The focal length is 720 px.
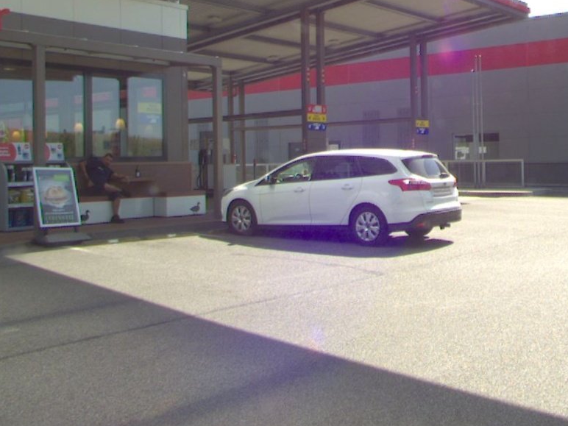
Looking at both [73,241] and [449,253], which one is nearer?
[449,253]

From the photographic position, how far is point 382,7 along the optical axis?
22.8m

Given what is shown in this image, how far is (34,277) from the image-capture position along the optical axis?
886 cm

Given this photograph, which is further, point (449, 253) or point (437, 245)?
point (437, 245)

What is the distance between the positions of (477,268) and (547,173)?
73.5 feet

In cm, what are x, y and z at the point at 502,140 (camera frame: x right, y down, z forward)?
(974, -308, 3117)

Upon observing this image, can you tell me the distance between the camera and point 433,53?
3328cm

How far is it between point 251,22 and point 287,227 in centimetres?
1284

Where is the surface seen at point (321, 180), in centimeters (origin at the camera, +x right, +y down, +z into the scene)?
(65, -51, 1187)

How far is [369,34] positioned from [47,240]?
1840 centimetres

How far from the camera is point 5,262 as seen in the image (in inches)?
390

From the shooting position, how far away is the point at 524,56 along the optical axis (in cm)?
3015

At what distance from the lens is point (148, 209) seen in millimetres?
15268

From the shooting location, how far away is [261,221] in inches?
501

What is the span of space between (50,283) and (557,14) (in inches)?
1038

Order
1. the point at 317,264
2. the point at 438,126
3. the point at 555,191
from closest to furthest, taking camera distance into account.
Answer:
the point at 317,264 → the point at 555,191 → the point at 438,126

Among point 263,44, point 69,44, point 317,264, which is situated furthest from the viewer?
point 263,44

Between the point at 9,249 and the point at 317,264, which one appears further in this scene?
the point at 9,249

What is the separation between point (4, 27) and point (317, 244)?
18.9 ft

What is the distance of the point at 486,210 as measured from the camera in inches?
703

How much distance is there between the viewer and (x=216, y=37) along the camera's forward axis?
24.8 metres

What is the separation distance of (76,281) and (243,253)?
2773 mm

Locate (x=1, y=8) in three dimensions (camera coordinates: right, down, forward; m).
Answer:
(-4.82, -3.42, 12.98)
